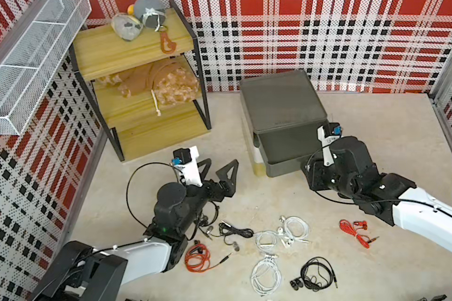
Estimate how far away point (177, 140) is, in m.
1.106
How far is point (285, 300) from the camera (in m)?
0.814
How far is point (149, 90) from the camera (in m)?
0.947
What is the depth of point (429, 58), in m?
1.164
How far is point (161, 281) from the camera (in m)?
0.843
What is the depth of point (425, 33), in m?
1.091
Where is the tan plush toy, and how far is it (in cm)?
(168, 83), 89.8 cm
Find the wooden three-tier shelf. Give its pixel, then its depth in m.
(146, 92), 0.955 m
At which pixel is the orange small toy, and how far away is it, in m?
(167, 46), 0.874 m
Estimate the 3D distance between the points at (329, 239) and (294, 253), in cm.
10.3
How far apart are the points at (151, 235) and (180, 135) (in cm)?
47.9
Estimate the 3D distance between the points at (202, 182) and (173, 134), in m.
0.406
